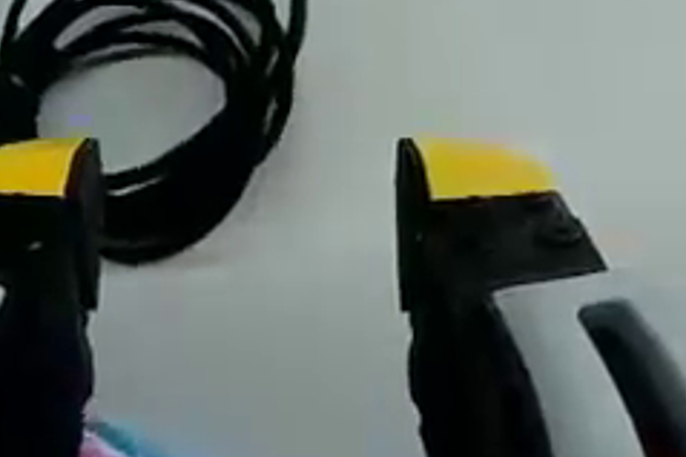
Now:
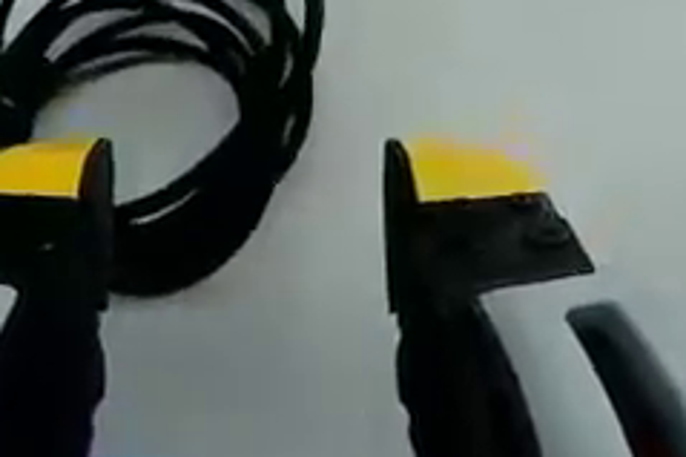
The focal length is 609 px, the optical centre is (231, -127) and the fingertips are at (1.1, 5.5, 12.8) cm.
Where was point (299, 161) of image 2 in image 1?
[282, 146]
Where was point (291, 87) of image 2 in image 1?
[274, 78]
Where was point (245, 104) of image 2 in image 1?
[231, 92]
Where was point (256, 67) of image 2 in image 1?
[246, 64]
